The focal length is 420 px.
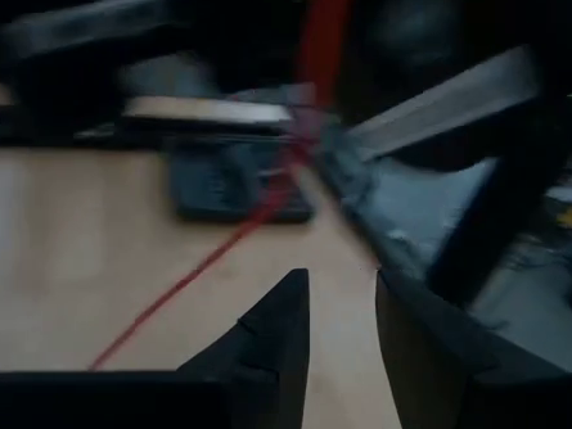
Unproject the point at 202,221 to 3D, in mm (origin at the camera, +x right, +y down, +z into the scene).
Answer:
(-96, 8, 489)

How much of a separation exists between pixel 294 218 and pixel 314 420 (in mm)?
253

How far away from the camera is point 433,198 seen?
2377 mm

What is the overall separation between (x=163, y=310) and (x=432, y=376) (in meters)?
0.34

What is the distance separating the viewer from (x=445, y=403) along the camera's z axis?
0.212 feet

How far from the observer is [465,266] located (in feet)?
3.14

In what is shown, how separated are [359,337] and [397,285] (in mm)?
334

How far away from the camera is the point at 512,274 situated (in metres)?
1.93

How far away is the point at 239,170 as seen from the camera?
0.56 meters

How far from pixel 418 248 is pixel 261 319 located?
196.3 centimetres

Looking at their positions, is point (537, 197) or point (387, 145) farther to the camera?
point (537, 197)

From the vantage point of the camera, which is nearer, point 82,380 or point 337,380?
point 82,380

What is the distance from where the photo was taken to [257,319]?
7.5 cm

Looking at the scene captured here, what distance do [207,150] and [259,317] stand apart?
538 millimetres

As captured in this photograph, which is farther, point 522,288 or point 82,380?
point 522,288

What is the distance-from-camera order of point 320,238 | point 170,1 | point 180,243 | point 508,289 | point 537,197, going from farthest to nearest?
1. point 508,289
2. point 537,197
3. point 320,238
4. point 180,243
5. point 170,1

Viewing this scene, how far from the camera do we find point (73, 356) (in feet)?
1.07

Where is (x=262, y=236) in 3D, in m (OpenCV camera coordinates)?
(-0.027, 0.027, 0.494)

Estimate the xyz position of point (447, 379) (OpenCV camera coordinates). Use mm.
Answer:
(25, 26, 64)

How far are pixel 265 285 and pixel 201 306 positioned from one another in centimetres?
7.2

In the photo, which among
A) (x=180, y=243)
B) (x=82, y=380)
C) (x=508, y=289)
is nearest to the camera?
(x=82, y=380)

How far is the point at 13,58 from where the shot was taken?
11.2 centimetres

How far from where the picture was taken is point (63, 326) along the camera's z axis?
34.4 cm
